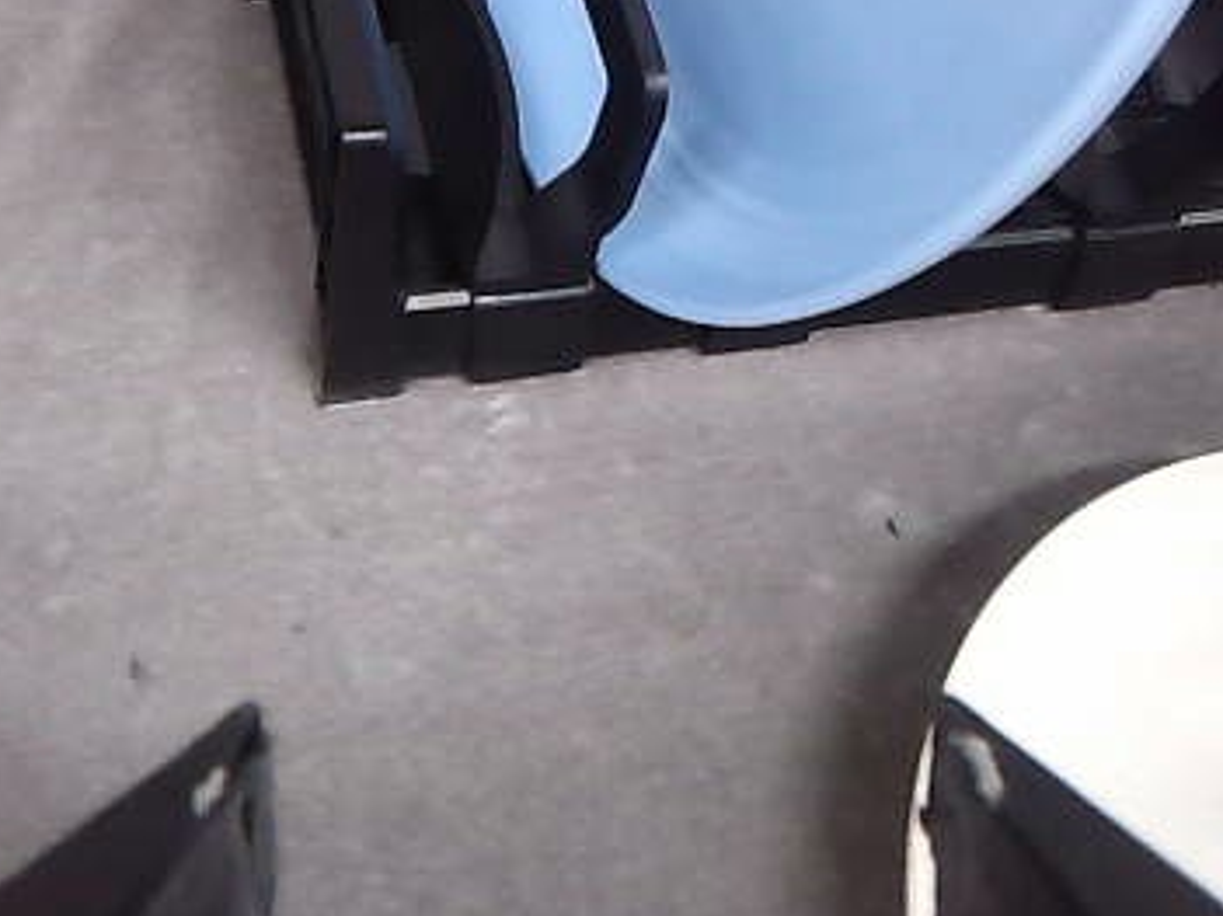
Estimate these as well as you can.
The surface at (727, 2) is 1.9 inches above the table.
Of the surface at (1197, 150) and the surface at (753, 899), the surface at (753, 899) is lower.
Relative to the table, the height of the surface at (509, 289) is 0.9 inches.
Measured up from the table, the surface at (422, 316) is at 0.7 inches.
